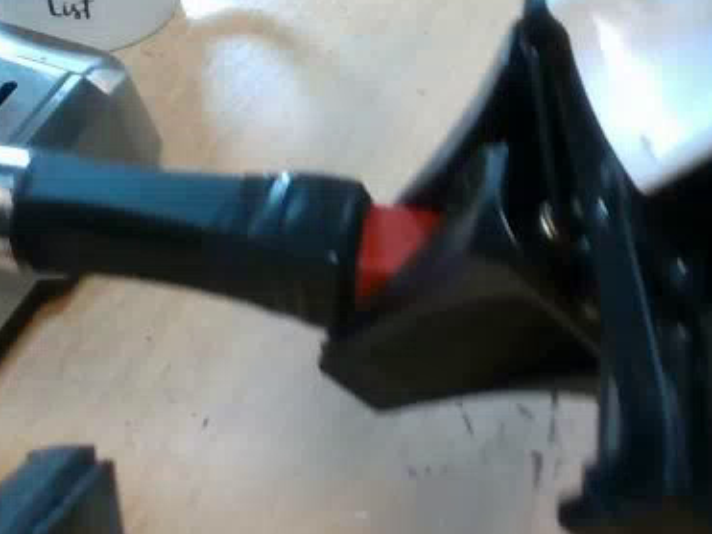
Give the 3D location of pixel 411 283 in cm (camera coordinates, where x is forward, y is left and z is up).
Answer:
(21.2, -1.0, -0.3)

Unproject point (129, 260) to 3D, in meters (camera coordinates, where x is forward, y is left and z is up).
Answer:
(0.237, 0.046, 0.001)

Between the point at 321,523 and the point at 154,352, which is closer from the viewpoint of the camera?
the point at 321,523

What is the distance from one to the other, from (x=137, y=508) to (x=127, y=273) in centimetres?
13.7

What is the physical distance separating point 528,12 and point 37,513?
0.12 m

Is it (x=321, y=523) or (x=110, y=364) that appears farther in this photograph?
(x=110, y=364)

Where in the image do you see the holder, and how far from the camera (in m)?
[156,225], 0.232 m

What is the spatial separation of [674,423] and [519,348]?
65 mm

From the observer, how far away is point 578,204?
7.41 inches

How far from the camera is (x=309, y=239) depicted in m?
0.23

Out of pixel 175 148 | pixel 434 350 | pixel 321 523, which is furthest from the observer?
pixel 175 148

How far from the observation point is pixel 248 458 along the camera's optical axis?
368 millimetres

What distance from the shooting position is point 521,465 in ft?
1.21

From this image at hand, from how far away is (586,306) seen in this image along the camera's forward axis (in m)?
0.19

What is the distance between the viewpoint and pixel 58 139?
385 mm

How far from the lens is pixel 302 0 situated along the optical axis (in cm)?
52.5

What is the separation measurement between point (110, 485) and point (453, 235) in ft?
0.32

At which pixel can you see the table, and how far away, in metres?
[348,24], 0.514 metres

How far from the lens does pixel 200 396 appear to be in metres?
0.38
